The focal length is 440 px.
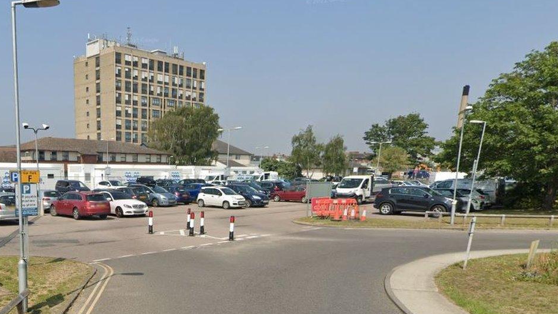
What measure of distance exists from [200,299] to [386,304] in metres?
3.34

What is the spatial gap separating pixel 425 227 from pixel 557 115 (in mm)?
10921

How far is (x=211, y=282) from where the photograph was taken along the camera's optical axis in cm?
931

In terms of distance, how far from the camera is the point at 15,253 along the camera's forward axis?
505 inches

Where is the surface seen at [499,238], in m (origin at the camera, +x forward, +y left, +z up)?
(16.62, -8.31, -3.08)

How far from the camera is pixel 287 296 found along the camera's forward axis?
8.21 m

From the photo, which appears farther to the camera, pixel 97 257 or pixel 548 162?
pixel 548 162

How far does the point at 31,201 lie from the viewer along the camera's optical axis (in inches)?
336

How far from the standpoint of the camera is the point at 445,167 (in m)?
31.4

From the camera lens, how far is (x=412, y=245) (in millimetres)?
14878

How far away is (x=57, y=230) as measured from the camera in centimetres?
1840

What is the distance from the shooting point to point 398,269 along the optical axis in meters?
10.7

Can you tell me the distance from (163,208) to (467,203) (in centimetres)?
1984

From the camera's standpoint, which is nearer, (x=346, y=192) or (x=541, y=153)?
(x=541, y=153)

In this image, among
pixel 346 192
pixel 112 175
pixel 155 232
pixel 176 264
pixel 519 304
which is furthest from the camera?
pixel 112 175

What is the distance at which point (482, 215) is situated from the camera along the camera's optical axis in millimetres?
20838

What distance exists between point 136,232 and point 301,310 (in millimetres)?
12396

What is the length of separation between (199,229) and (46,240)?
596 centimetres

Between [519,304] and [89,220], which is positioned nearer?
[519,304]

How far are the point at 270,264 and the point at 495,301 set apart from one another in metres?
5.36

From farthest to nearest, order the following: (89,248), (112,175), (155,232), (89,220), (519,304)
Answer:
(112,175)
(89,220)
(155,232)
(89,248)
(519,304)

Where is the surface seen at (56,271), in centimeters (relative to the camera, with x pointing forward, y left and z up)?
(991, 503, -260)

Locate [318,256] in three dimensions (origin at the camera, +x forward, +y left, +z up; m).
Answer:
(12.51, -1.11, -2.84)
